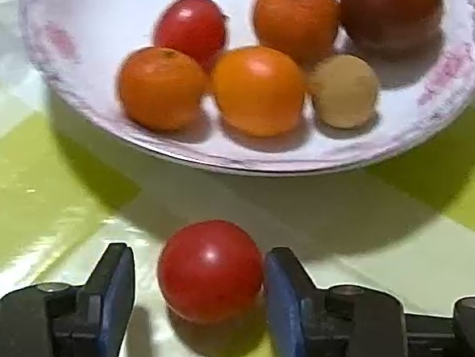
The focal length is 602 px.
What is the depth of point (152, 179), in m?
0.207
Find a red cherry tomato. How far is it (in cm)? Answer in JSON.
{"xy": [211, 271], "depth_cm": 13.8}
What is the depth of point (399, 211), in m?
0.197
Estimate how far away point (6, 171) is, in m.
0.207
